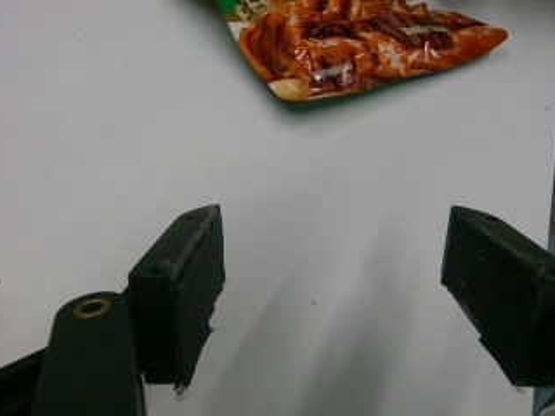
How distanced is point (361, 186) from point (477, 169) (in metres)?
0.059

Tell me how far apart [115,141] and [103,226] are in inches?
1.86

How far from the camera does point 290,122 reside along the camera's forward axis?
0.186 m

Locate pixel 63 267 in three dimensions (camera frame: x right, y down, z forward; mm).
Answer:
(-75, 21, 136)

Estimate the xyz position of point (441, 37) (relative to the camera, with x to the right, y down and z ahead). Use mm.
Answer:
(101, -106, 224)

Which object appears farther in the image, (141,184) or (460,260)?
(141,184)

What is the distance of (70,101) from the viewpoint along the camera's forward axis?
0.191 meters

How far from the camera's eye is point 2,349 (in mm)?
119

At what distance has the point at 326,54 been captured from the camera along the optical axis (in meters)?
0.201

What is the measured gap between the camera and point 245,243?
0.144m

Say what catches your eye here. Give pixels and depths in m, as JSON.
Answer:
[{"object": "pouch", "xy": [368, 42], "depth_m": 0.210}]

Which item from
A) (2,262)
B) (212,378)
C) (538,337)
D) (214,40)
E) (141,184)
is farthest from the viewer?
(214,40)

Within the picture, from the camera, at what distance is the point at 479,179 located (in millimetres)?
167

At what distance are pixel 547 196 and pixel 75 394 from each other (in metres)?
0.188

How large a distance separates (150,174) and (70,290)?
56mm

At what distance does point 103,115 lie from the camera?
185mm

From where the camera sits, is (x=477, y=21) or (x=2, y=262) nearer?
(x=2, y=262)

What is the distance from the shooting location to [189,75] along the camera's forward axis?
206mm
